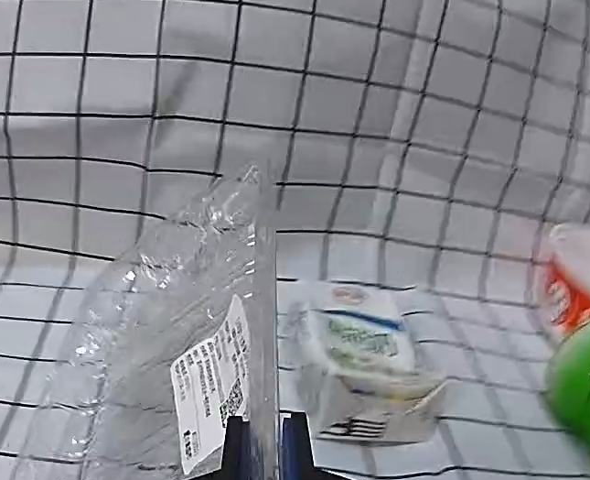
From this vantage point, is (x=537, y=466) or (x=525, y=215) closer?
(x=537, y=466)

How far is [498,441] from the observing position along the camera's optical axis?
0.31m

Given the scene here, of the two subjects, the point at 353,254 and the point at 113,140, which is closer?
the point at 113,140

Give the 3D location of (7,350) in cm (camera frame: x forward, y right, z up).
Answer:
(29.4, -16.9, -6.3)

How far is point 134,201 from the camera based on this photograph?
370 millimetres

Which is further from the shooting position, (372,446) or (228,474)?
(372,446)

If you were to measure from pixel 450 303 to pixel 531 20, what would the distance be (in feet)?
0.78

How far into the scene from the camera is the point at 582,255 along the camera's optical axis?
1.378 ft

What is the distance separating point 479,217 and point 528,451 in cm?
19.3

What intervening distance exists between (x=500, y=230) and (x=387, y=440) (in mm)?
214

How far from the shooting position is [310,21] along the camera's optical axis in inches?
13.41

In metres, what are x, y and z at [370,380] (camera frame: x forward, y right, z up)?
(0.277, 0.039, -0.071)

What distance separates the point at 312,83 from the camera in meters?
0.36

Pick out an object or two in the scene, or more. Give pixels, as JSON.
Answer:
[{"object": "clear plastic package", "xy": [158, 365]}]

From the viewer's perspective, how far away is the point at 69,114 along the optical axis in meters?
0.32

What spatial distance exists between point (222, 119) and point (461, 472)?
25.6cm

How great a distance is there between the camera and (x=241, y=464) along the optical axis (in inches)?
3.68

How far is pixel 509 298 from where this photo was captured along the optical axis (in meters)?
0.44
